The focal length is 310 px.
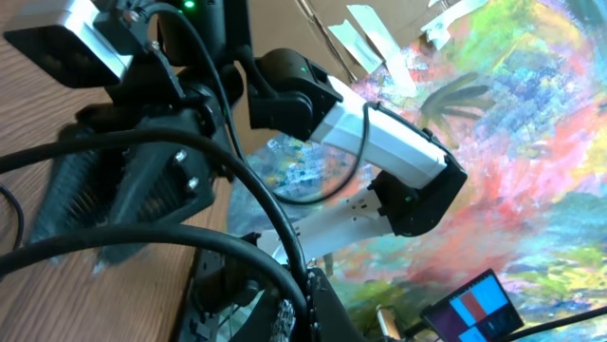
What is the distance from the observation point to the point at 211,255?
1.960 feet

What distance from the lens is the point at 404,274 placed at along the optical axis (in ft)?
4.607

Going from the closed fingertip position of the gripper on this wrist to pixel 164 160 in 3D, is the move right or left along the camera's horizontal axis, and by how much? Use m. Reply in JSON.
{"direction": "left", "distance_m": 0.078}

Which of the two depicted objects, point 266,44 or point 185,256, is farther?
point 266,44

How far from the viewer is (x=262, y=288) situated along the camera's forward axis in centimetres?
44.9

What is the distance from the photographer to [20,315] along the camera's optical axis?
1.070 ft

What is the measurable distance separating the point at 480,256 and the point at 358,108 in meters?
1.367

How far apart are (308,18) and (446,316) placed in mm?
1283

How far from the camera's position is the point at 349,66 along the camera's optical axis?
889 mm

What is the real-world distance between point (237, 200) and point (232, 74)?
2.935ft

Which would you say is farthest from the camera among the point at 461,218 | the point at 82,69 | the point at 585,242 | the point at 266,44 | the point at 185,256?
the point at 585,242

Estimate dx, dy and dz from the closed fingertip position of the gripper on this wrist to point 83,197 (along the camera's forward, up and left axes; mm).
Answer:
(91, 18, 133)

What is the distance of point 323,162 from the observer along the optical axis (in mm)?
1070

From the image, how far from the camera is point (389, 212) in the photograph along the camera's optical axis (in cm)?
42.1

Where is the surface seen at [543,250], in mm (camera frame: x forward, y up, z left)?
(1378, -355, -1082)

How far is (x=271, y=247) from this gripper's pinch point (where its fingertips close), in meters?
0.370

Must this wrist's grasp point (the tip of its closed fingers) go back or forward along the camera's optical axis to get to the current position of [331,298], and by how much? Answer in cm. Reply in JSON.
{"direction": "back", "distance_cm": 2.4}

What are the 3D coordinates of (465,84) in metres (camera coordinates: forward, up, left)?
(0.959, 0.274, -0.503)

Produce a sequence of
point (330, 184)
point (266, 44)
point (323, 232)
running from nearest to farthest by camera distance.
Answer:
point (323, 232) < point (266, 44) < point (330, 184)

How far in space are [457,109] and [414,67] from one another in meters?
0.218

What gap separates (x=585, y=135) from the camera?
1079 millimetres

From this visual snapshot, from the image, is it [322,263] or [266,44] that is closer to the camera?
[266,44]

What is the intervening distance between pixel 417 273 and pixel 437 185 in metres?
1.165

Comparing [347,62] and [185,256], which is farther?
[347,62]

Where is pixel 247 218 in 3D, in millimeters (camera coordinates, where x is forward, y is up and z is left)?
(1172, -179, 218)

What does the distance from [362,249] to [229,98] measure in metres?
1.144

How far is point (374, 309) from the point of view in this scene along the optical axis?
1505 mm
